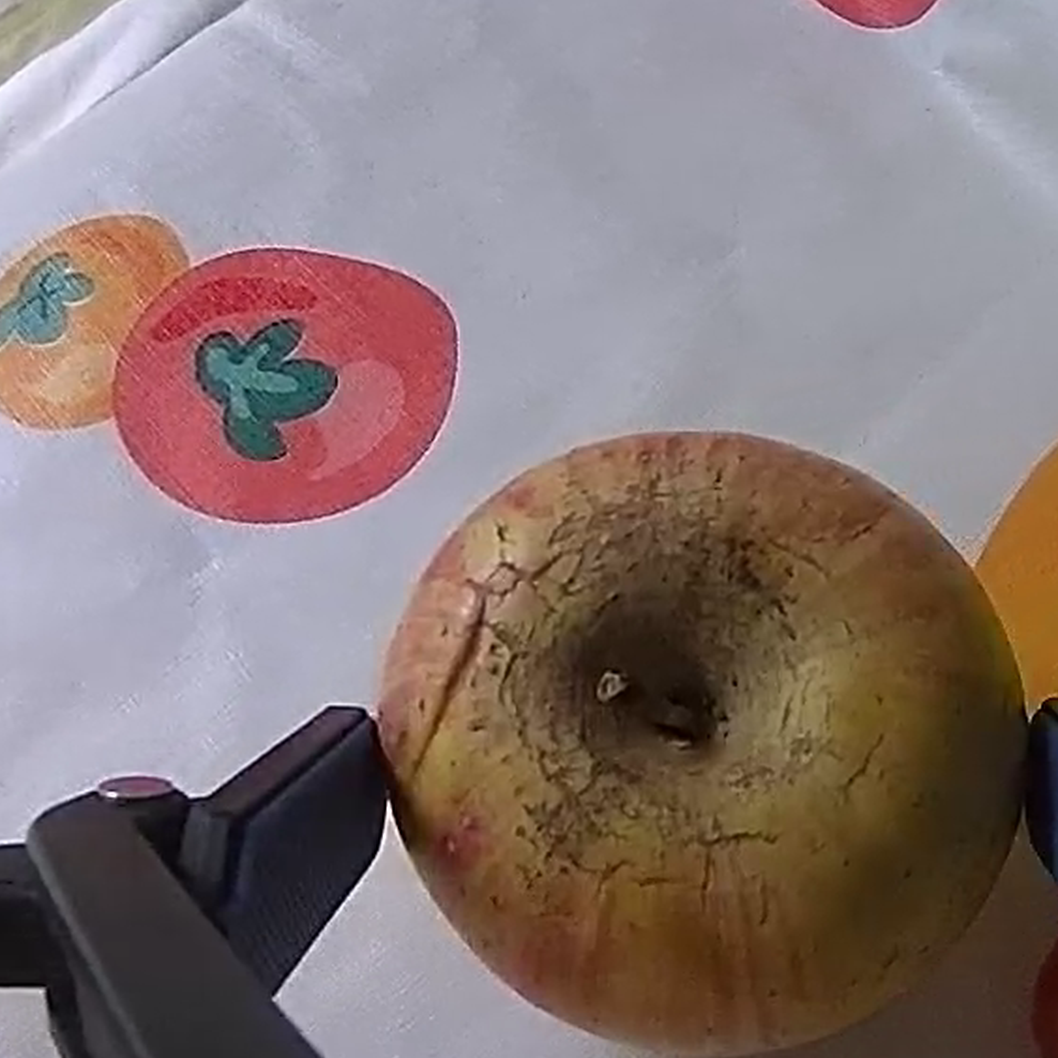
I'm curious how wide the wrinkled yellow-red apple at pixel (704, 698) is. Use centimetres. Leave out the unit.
6.4
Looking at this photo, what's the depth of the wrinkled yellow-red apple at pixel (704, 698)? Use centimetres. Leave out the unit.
13.5
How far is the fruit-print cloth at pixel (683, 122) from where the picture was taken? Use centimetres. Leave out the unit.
27.2
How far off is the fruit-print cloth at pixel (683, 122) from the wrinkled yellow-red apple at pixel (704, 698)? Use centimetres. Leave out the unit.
16.1
